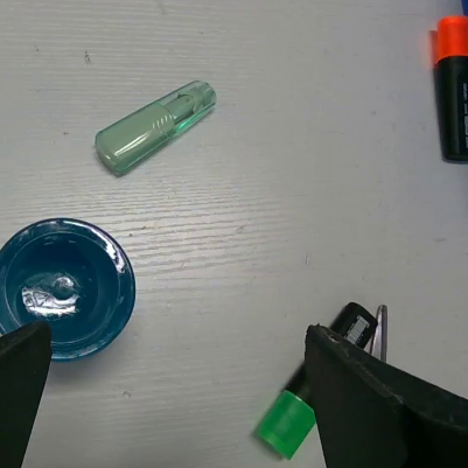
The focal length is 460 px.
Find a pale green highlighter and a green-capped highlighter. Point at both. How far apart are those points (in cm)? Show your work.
Pale green highlighter: pixel (145, 131), depth ≈ 27.6 cm
Green-capped highlighter: pixel (285, 426), depth ≈ 26.6 cm
Difference in the image plane ≈ 19.3 cm
Depth difference = 27.6 - 26.6 = 1.0 cm
Total distance = sqrt(difference in the image plane^2 + depth difference^2) = sqrt(19.3^2 + 1.0^2) = 19.3 cm
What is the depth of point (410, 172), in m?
0.323
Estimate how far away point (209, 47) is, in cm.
30.5
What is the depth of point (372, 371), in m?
0.101
